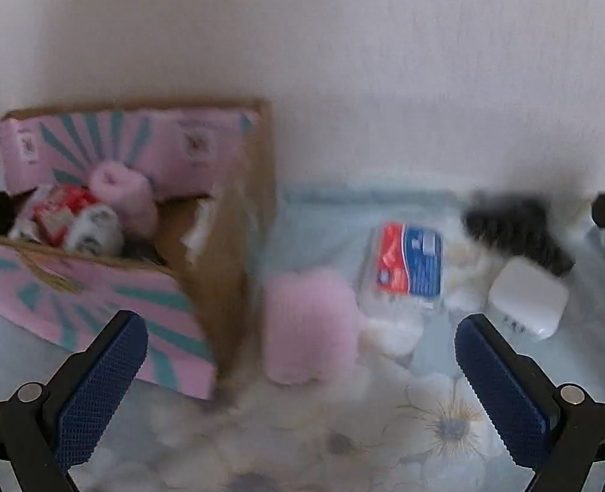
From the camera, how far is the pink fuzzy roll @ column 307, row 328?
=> The camera sees the pink fuzzy roll @ column 307, row 328 at a depth of 0.221 meters.
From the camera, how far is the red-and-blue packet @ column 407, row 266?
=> The camera sees the red-and-blue packet @ column 407, row 266 at a depth of 0.256 meters.
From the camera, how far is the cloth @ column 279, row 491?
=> The camera sees the cloth @ column 279, row 491 at a depth of 0.154 meters.
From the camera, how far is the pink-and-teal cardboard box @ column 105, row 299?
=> The camera sees the pink-and-teal cardboard box @ column 105, row 299 at a depth of 0.177 meters.
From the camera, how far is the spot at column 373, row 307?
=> The camera sees the spot at column 373, row 307 at a depth of 0.237 meters.
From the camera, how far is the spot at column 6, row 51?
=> The camera sees the spot at column 6, row 51 at a depth of 0.239 meters.
